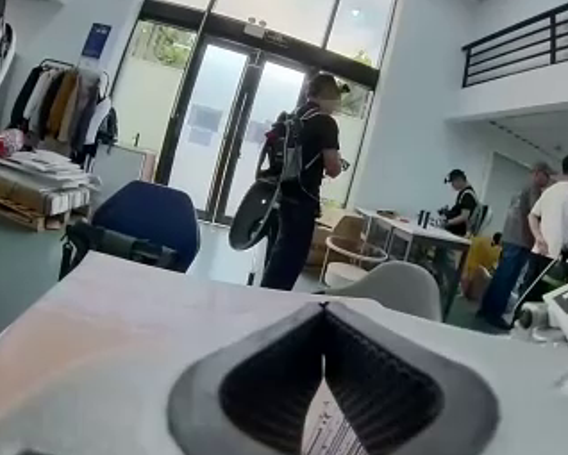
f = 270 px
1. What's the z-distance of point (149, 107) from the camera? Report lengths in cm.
317.1 centimeters
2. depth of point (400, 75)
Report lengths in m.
3.163 meters
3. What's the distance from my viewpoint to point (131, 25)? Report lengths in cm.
271.3 centimeters
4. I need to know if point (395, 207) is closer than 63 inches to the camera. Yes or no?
no
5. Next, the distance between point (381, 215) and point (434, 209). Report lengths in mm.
1534 millimeters
